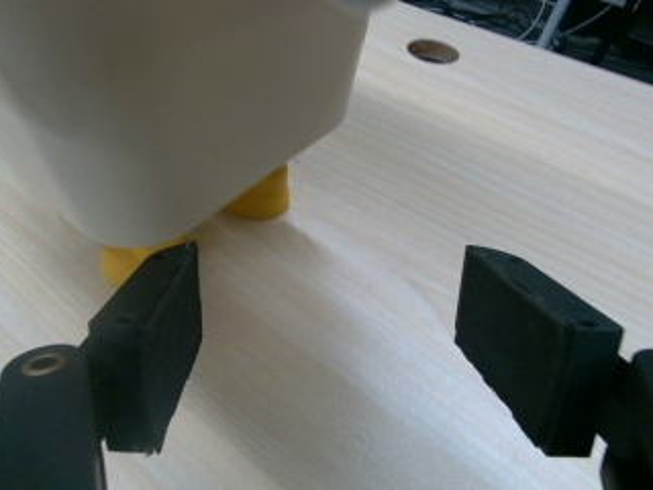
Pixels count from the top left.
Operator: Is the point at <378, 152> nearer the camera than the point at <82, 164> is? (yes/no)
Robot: No
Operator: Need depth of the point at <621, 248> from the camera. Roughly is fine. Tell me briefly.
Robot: 0.28m from the camera.
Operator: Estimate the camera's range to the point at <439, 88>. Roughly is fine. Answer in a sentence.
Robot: That's 0.38m.
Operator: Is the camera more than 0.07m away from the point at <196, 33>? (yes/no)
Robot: Yes
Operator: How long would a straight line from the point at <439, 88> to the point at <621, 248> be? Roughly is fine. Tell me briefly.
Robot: 0.19m
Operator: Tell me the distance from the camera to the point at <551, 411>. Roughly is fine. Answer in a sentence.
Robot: It's roughly 0.07m from the lens.
